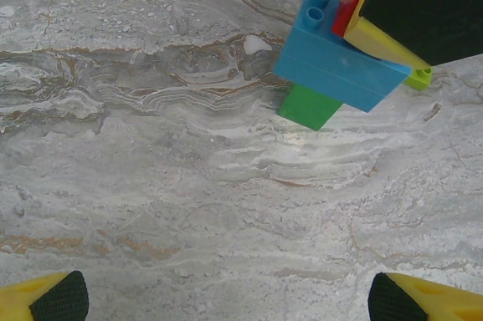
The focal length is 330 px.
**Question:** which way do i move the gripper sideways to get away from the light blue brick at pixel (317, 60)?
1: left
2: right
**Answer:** 1

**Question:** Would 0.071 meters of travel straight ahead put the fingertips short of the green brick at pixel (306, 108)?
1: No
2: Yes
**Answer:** 2

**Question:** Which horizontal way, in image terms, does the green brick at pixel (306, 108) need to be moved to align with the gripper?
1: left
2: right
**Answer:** 1

